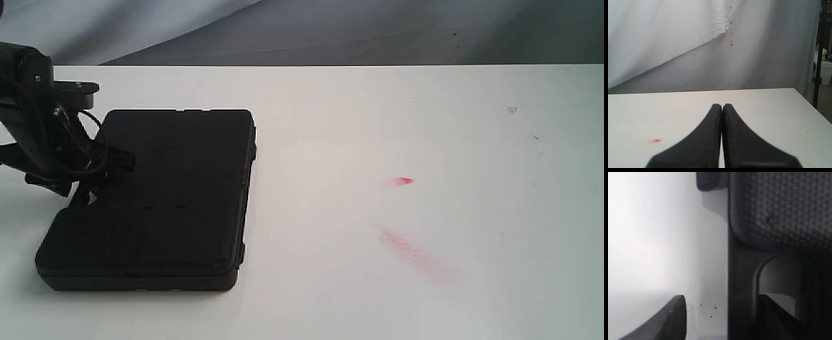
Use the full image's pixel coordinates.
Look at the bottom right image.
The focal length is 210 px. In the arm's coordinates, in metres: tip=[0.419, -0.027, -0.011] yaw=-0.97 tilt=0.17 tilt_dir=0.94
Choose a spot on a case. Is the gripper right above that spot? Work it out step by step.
Case: at (789, 211)
Going straight down, the gripper lands at: (722, 307)
Offset right in the picture ≈ 0.024 m
Offset up in the picture ≈ 0.058 m
Picture right, in the arm's axes = (cos(yaw), sin(yaw)) = (cos(-0.97), sin(-0.97)) = (0.565, -0.825)
Picture up, in the arm's axes = (-sin(yaw), cos(yaw)) = (0.825, 0.565)
Move = offset right · picture right + offset up · picture up = 0.024 · (0.565, -0.825) + 0.058 · (0.825, 0.565) = (0.061, 0.013) m
New position = tip + move = (0.419, -0.027) + (0.061, 0.013) = (0.480, -0.014) m
Distance to move = √(0.061² + 0.013²) = 0.062 m
Lined up (within 0.02 m)? 0.062 ≥ 0.02, so no
